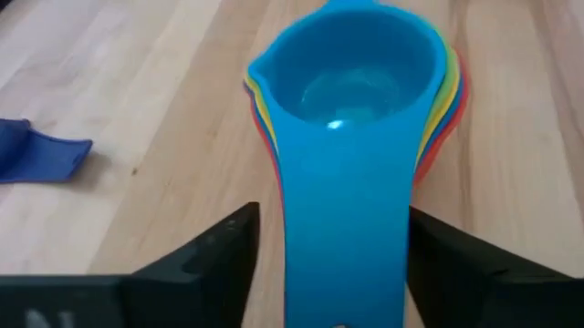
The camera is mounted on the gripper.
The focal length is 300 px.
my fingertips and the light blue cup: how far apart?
Around 2.7 inches to the light blue cup.
